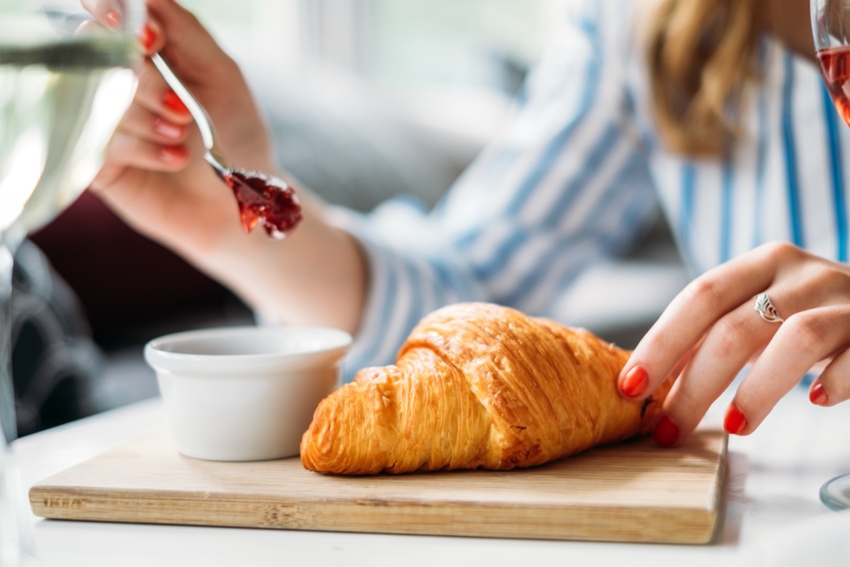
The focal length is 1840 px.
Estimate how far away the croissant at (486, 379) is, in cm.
66.1
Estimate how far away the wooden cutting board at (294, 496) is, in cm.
63.6
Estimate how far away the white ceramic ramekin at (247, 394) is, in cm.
68.4
